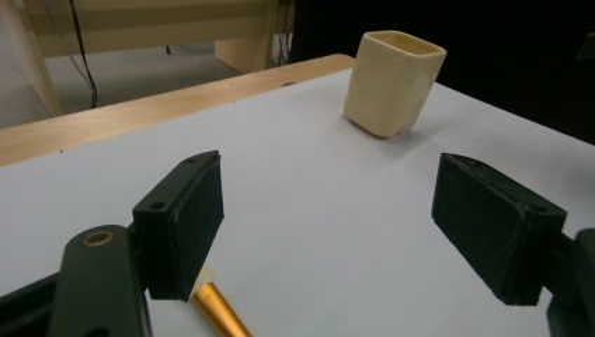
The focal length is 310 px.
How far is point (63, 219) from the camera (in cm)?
22.9
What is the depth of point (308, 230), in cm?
25.8
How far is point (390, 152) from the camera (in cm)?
37.4
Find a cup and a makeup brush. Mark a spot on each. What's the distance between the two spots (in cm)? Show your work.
Cup: pixel (399, 59), depth ≈ 33.1 cm
Makeup brush: pixel (211, 305), depth ≈ 18.6 cm
Gap across the image ≈ 26.1 cm
Depth gap = 33.1 − 18.6 = 14.5 cm
Total distance = √(gap across the image² + depth gap²) = √(26.1² + 14.5²) = 29.9 cm
